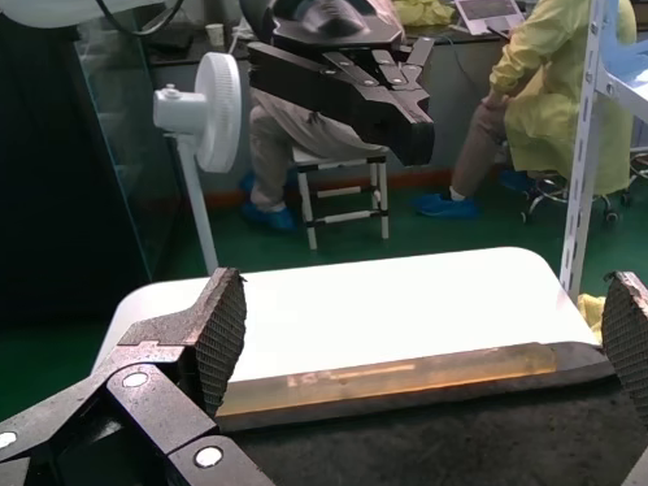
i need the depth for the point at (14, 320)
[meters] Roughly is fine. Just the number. 2.05
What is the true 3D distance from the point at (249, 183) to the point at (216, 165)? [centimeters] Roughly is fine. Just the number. 105
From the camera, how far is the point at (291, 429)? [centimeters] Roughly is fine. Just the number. 53
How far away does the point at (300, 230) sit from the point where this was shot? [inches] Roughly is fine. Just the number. 102
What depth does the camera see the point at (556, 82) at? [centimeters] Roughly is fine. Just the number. 208
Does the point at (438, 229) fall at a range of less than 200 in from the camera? yes
